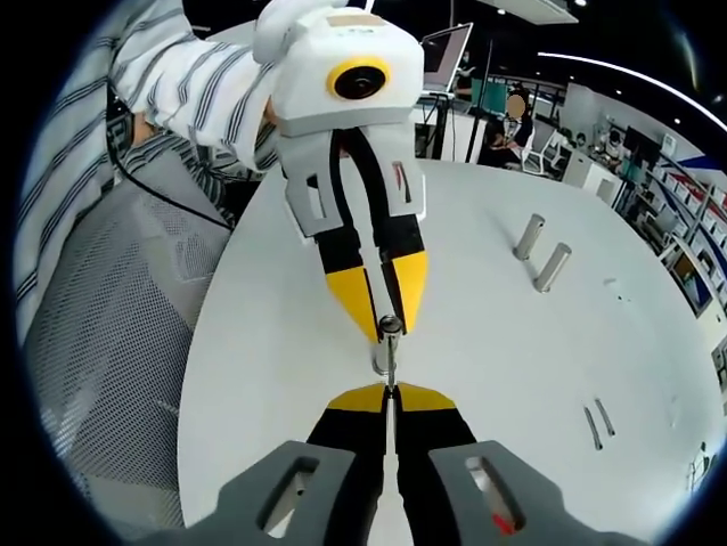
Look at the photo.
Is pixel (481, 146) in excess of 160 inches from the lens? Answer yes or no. No
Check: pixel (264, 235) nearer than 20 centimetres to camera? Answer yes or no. No
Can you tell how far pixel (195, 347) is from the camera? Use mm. Roughly 184 millimetres
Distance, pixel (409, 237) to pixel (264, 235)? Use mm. Roughly 238 millimetres
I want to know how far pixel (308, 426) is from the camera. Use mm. Roughly 144 millimetres
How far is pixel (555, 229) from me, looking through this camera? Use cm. Roughly 34.9 centimetres
